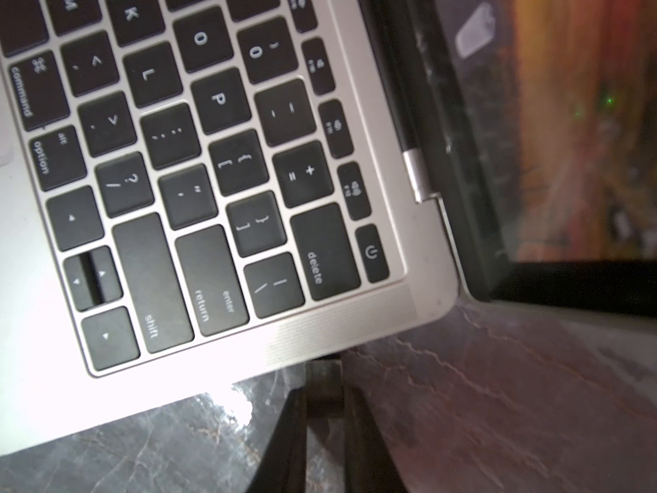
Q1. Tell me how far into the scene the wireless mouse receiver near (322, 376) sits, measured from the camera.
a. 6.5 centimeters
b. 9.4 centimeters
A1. b.

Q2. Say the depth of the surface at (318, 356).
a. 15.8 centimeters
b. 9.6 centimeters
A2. b.

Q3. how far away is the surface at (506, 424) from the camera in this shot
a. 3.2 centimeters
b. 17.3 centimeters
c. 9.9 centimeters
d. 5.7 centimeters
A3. c.

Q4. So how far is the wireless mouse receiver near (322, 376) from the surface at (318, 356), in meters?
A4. 0.006 meters

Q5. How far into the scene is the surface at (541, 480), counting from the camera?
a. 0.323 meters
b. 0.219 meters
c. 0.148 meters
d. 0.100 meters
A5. d.

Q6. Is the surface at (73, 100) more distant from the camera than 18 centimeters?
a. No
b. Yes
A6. a.

